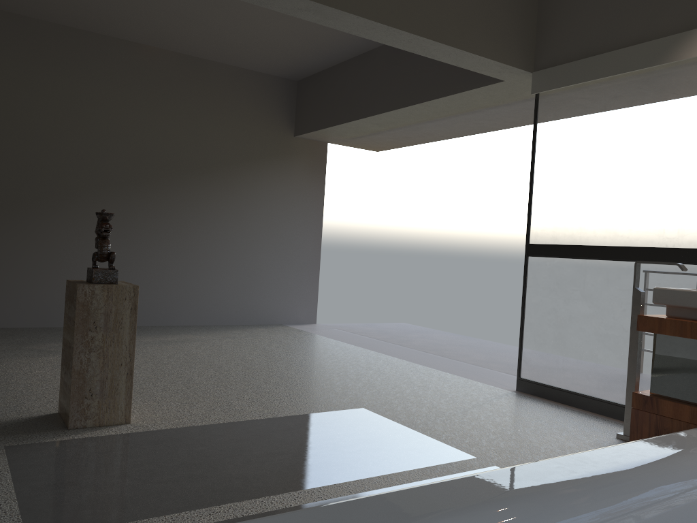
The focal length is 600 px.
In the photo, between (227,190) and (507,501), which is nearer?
(507,501)

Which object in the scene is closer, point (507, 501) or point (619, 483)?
point (507, 501)

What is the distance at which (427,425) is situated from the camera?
3.36 m

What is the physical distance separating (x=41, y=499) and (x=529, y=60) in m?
3.97

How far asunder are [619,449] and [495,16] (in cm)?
344

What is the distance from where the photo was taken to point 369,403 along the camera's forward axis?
3773 millimetres

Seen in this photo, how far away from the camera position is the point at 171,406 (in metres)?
3.40

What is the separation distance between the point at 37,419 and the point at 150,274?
11.9ft

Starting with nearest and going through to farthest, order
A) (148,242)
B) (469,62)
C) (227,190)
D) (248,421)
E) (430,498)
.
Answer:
(430,498), (248,421), (469,62), (148,242), (227,190)

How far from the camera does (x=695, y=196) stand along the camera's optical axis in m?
5.65

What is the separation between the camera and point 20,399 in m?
3.36

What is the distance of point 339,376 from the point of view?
454 cm

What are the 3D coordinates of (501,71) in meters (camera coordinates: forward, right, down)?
(4.36, 1.11, -1.33)

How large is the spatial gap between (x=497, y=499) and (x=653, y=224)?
562 centimetres

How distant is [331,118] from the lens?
6699 mm

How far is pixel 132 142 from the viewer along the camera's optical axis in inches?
251

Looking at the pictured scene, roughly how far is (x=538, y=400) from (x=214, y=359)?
2.50m

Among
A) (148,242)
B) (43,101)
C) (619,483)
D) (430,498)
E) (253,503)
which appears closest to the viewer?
(430,498)

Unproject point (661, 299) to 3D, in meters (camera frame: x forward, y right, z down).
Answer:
(3.08, 1.60, 0.23)

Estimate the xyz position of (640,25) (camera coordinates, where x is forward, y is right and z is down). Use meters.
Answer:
(3.70, 1.79, -1.41)

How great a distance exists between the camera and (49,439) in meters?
2.73

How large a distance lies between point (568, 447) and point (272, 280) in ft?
15.6

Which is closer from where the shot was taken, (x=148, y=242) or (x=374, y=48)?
(x=374, y=48)
